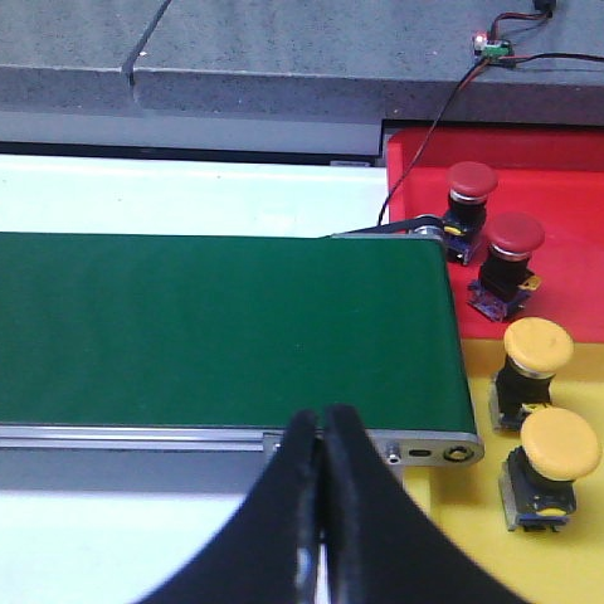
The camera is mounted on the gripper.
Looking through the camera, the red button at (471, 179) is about 45.5 cm away.
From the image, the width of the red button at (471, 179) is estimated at 3.5 cm.
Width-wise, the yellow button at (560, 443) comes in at 3.7 cm.
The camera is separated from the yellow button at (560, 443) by 30.3 cm.
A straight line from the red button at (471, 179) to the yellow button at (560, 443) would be 21.7 cm long.
